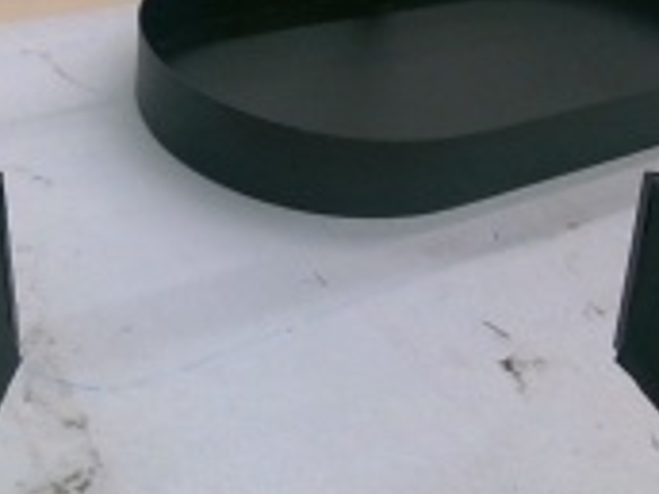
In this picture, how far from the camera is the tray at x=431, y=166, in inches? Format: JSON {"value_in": 10.5}
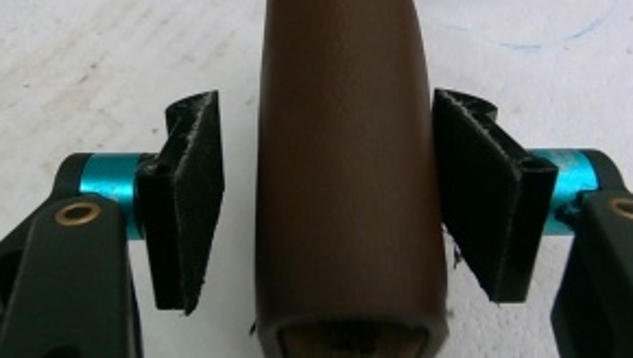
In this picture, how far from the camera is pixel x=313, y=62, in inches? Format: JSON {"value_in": 3.6}
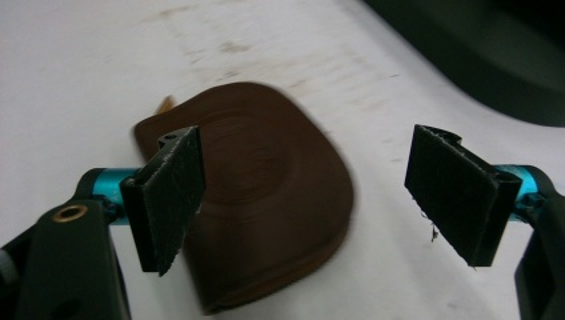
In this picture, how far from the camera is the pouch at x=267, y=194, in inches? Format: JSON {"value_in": 5.7}
